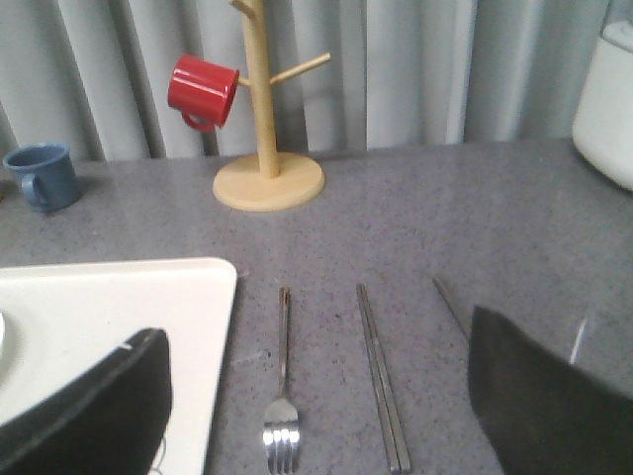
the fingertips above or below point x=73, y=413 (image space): above
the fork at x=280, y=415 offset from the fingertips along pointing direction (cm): 18.6
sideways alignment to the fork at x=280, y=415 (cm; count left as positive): 2.8
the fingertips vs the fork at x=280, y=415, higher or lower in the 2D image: higher
